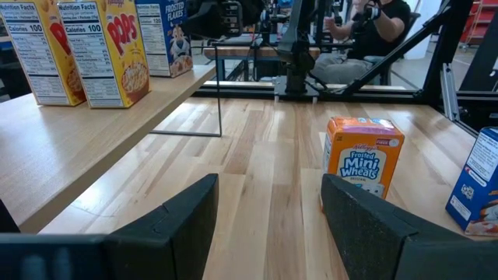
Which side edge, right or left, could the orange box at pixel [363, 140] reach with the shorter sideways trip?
Right
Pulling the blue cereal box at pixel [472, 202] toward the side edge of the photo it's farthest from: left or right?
Left
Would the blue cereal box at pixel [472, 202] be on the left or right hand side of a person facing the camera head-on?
Left
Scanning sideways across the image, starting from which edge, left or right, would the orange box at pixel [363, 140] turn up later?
Left
